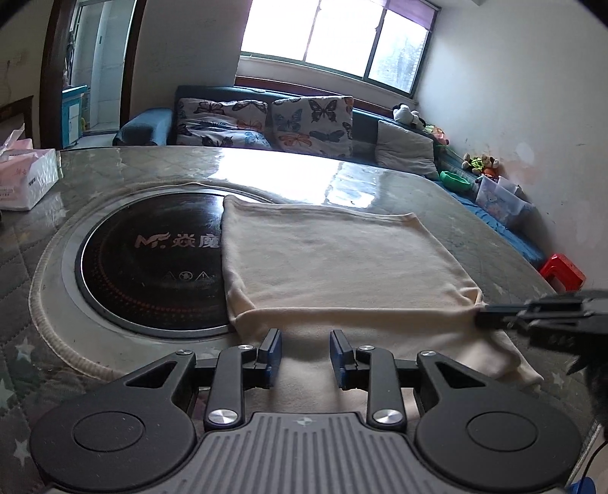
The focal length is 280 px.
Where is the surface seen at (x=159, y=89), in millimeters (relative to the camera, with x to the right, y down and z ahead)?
(-1032, -1251, 1504)

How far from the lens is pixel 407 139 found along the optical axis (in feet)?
6.78

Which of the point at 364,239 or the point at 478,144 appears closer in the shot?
the point at 364,239

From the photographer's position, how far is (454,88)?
2.15m

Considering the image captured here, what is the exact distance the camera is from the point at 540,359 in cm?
23.1

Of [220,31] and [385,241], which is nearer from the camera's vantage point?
[385,241]

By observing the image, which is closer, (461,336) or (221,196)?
(461,336)

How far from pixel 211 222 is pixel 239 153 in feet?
0.90

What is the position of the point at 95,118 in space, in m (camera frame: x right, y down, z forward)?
(-3.005, -2.122, 2.765)

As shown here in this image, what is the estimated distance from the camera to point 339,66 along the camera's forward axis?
2.37 m

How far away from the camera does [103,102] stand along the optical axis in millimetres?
2701

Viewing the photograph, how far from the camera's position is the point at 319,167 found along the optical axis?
0.54 m

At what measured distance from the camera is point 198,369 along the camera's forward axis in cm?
9.1

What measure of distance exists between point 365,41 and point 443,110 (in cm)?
108.9

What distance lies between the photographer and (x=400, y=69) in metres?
2.49

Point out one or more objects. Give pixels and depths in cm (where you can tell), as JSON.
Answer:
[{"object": "black induction hob", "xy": [152, 258], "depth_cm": 23.5}, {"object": "red stool", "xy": [561, 272]}, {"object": "pink tissue pack", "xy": [23, 178]}, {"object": "bin", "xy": [497, 197], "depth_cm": 168.7}, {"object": "cream garment", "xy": [335, 266], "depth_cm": 27.6}, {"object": "table", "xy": [475, 228], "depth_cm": 50.5}]

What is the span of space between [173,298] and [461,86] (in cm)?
306.9

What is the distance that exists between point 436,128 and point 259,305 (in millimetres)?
2860
